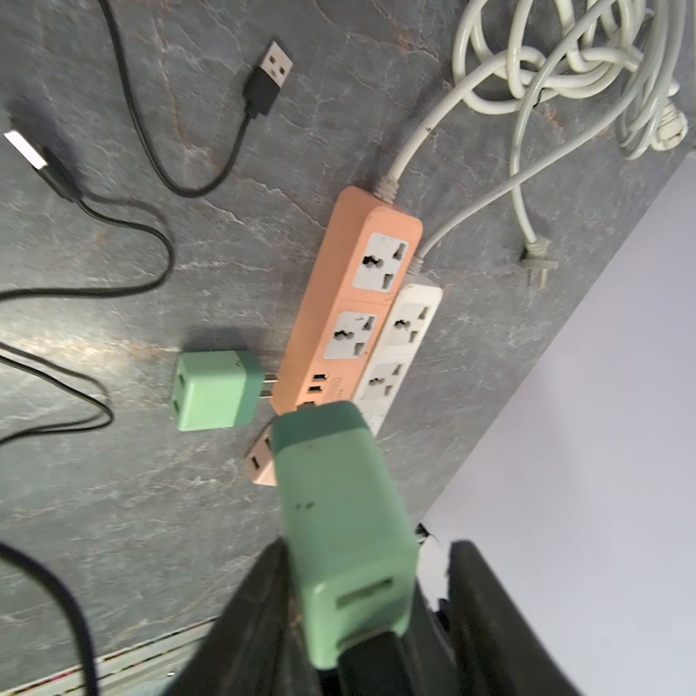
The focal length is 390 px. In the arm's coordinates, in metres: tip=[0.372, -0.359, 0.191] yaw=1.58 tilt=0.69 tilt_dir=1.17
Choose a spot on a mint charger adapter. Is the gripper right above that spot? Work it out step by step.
Mint charger adapter: at (341, 493)
Spot straight below the gripper: (159, 262)
Error right in the picture ~ -0.002 m
Error up in the picture ~ 0.026 m (measured parallel to the ground, though from here the point appears below the landing spot)
Picture right, in the arm's axes = (cos(yaw), sin(yaw)) = (cos(1.58), sin(1.58)) = (-0.009, 1.000)
Picture up, in the arm's axes = (-sin(yaw), cos(yaw)) = (-1.000, -0.009)
Move = error right * picture right + error up * picture up = -0.002 * (-0.009, 1.000) + 0.026 * (-1.000, -0.009) = (-0.026, -0.002) m
Goal = tip + move = (0.372, -0.359) + (-0.026, -0.002) = (0.346, -0.361) m
Distance to move = sqrt((-0.026)**2 + (-0.002)**2) = 0.026 m
Lined up (within 0.02 m)? 0.026 >= 0.02, so no
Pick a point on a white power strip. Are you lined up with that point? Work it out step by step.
White power strip: at (405, 338)
Spot straight below the gripper: (159, 262)
Error right in the picture ~ 0.140 m
Error up in the picture ~ -0.095 m
Picture right, in the arm's axes = (cos(yaw), sin(yaw)) = (cos(1.58), sin(1.58)) = (-0.009, 1.000)
Picture up, in the arm's axes = (-sin(yaw), cos(yaw)) = (-1.000, -0.009)
Move = error right * picture right + error up * picture up = 0.140 * (-0.009, 1.000) + (-0.095) * (-1.000, -0.009) = (0.094, 0.141) m
Goal = tip + move = (0.372, -0.359) + (0.094, 0.141) = (0.466, -0.218) m
Distance to move = sqrt(0.094**2 + 0.141**2) = 0.169 m
Lined up (within 0.02 m)? 0.169 >= 0.02, so no
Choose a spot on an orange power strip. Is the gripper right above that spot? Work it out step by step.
Orange power strip: at (361, 300)
Spot straight below the gripper: (159, 262)
Error right in the picture ~ 0.099 m
Error up in the picture ~ -0.045 m
Picture right, in the arm's axes = (cos(yaw), sin(yaw)) = (cos(1.58), sin(1.58)) = (-0.009, 1.000)
Picture up, in the arm's axes = (-sin(yaw), cos(yaw)) = (-1.000, -0.009)
Move = error right * picture right + error up * picture up = 0.099 * (-0.009, 1.000) + (-0.045) * (-1.000, -0.009) = (0.044, 0.099) m
Goal = tip + move = (0.372, -0.359) + (0.044, 0.099) = (0.416, -0.260) m
Distance to move = sqrt(0.044**2 + 0.099**2) = 0.108 m
Lined up (within 0.02 m)? 0.108 >= 0.02, so no
